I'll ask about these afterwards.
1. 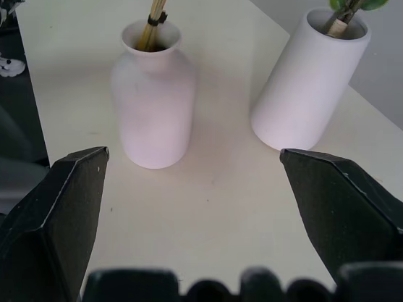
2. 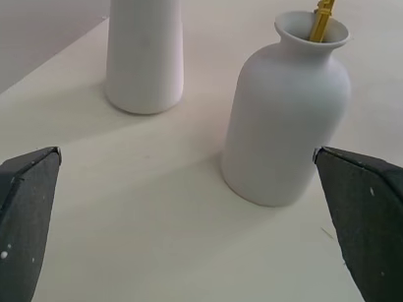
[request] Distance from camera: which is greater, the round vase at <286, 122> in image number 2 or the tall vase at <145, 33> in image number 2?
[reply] The tall vase.
